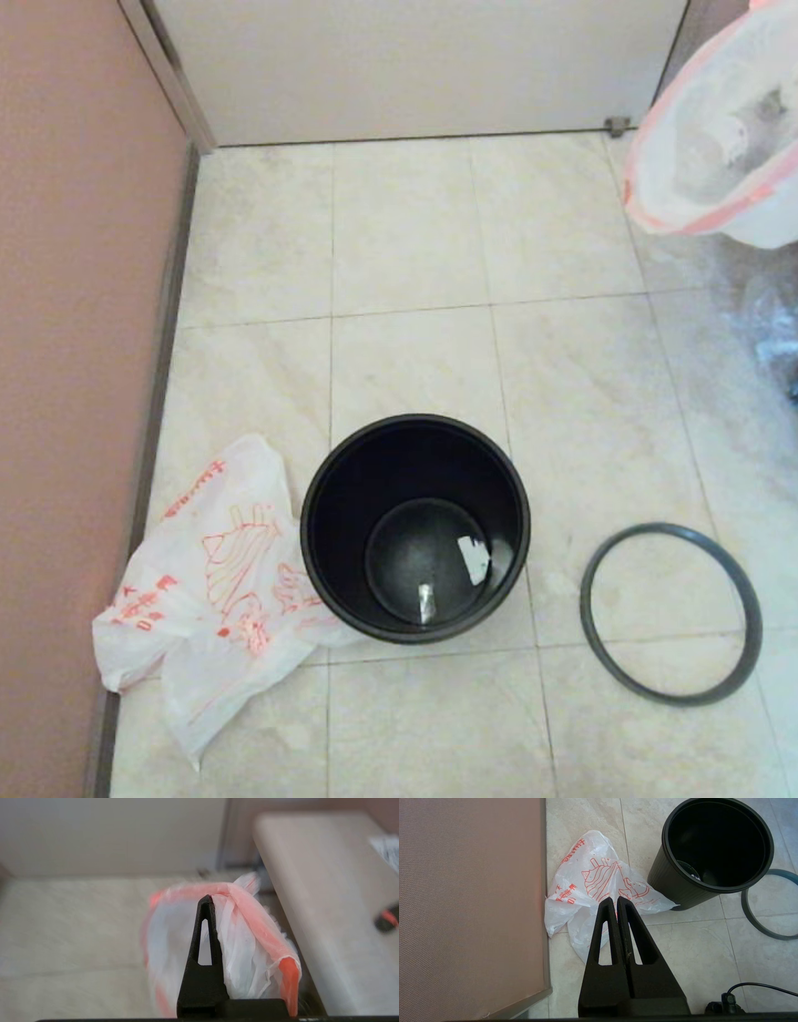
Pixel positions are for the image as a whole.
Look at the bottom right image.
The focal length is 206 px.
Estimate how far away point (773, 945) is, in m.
0.68
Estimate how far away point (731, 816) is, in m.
0.52
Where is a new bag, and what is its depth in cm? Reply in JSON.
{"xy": [598, 891], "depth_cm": 64.4}
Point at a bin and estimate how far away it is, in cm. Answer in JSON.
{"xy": [714, 851], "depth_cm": 63.3}
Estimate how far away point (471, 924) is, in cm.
30.9
